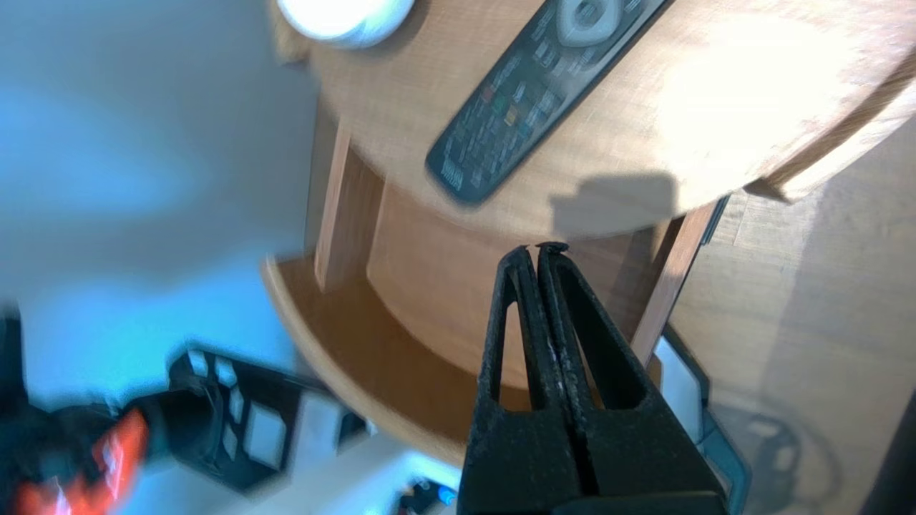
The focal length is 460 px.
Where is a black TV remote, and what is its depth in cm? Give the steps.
Position in the image: (558, 58)
Endpoints: (505, 52), (571, 108)
Size in pixels = √((571 - 505)² + (108 - 52)²) = 87 px
Real size ≈ 5.1 cm
Distance = focal length · real size / size in pixels = 460 · 5.1 / 87 = 27.0 cm
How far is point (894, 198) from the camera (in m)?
0.643
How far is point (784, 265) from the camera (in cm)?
72.3
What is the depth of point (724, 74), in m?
0.235
